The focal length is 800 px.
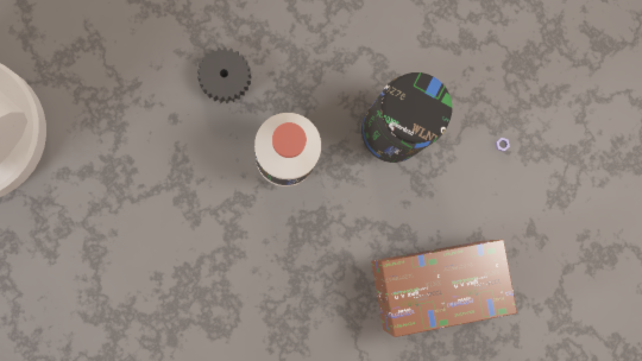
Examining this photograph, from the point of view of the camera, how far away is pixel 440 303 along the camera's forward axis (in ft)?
2.454

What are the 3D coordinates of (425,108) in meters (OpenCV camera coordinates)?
(0.091, -0.063, 0.694)

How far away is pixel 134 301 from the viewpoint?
2.631ft

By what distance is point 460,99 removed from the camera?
844mm

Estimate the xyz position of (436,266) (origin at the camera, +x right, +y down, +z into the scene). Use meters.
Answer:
(0.110, 0.082, 0.751)

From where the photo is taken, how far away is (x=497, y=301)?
752 mm

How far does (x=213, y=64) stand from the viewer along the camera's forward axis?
807 mm

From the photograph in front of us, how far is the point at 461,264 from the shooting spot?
753mm

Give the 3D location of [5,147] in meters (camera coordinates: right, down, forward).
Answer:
(-0.282, -0.029, 0.730)

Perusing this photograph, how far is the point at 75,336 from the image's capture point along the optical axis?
0.795 meters

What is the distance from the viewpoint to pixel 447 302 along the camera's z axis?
748 millimetres

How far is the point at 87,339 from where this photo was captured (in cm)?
79.5
